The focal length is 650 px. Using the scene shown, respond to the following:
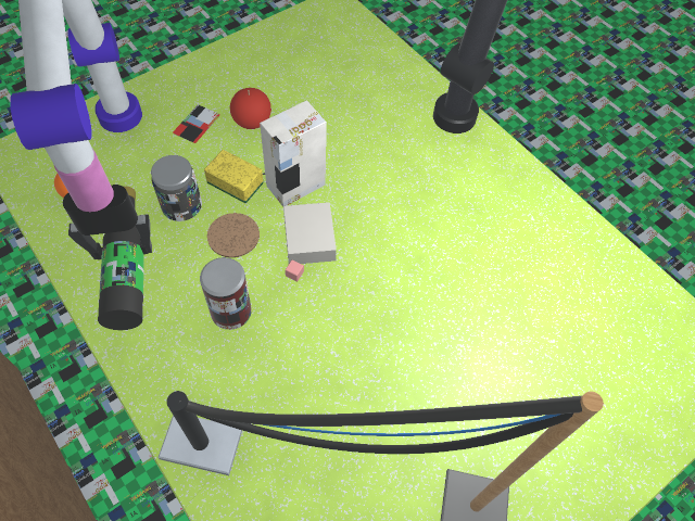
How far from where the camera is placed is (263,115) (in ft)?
3.97

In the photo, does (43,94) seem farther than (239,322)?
No

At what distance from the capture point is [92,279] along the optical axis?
3.509 ft

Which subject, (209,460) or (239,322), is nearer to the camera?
(209,460)

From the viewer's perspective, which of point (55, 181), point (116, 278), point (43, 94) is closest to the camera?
point (43, 94)

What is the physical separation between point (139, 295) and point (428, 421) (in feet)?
1.58

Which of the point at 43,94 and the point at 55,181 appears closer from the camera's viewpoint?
the point at 43,94

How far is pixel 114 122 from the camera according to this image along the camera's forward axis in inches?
47.49

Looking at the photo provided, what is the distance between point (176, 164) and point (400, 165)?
412 millimetres

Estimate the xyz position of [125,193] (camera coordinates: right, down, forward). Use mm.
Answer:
(-296, -89, 855)

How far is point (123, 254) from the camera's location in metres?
0.93

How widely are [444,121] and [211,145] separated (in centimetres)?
44.8

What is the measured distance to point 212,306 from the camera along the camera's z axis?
3.185 ft

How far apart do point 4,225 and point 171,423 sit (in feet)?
4.67

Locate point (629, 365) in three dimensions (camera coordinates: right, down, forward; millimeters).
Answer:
(444, 165, 1032)

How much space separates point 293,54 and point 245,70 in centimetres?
10.8

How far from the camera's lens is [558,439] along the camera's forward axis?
23.06 inches

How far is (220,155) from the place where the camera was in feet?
3.82

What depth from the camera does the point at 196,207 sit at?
1.12 m

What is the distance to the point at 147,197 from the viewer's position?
1.16m

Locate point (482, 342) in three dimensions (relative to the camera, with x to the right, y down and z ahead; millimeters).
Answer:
(216, 131, 1041)

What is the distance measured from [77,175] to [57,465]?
104.2 centimetres

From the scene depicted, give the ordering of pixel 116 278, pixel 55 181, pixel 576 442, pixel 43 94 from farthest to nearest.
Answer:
pixel 55 181, pixel 576 442, pixel 116 278, pixel 43 94
